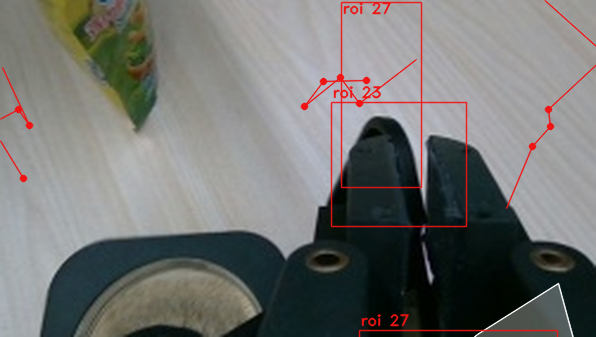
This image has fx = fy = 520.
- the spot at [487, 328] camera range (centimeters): 8
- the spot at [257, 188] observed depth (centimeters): 28
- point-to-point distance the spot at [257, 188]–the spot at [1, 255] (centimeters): 12
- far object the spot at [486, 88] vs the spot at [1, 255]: spot at [486, 88]
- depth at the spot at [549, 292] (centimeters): 6
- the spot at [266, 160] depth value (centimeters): 29
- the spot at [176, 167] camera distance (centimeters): 28
